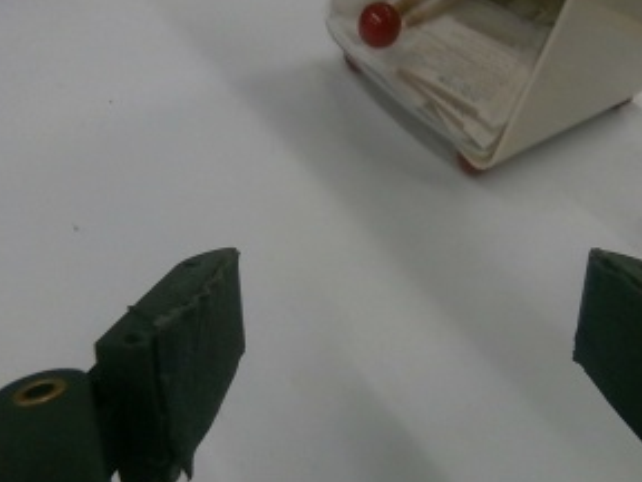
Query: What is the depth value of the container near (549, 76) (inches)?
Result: Around 6.7in.
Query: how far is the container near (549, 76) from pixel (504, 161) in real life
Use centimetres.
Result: The distance is about 6.9cm.
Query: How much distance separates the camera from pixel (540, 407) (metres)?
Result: Maybe 0.160m.
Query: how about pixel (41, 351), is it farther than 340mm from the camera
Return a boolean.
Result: false
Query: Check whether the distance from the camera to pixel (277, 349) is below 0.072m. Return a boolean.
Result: false
